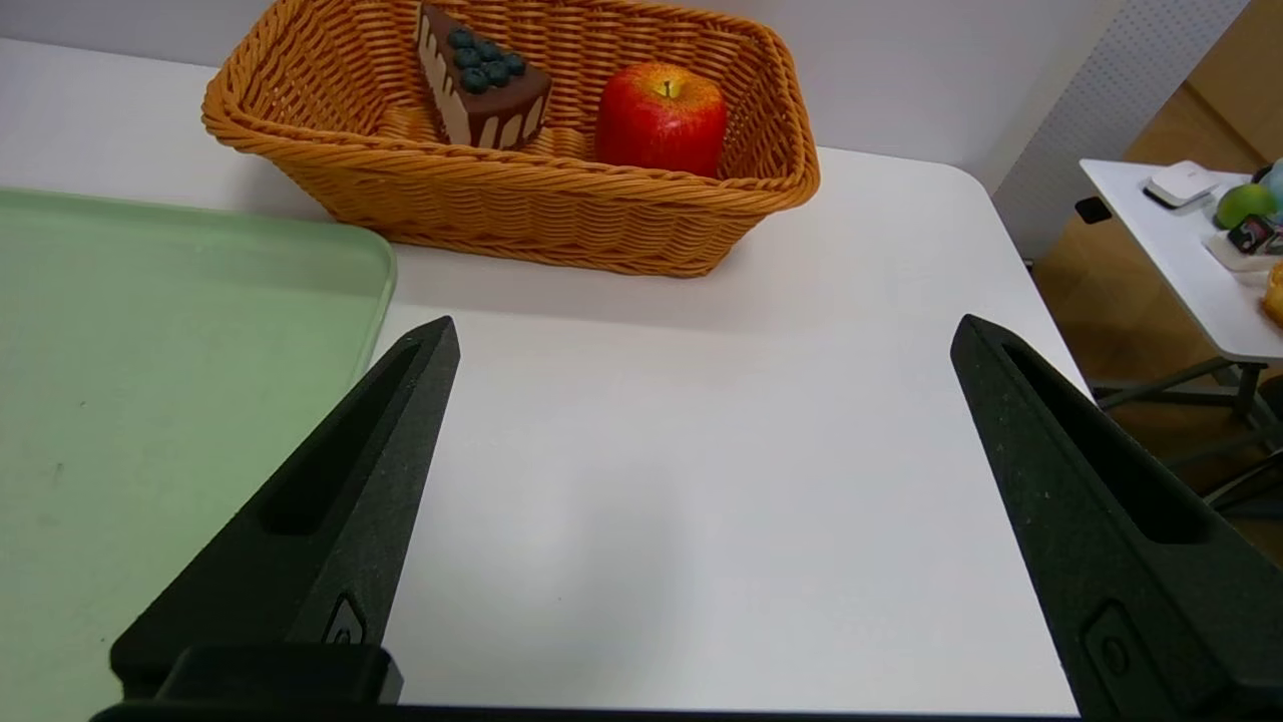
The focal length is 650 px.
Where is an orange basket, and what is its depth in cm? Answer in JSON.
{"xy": [520, 201], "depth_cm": 32.6}
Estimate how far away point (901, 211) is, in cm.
47.8
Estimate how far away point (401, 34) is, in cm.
42.2
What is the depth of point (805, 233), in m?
0.444
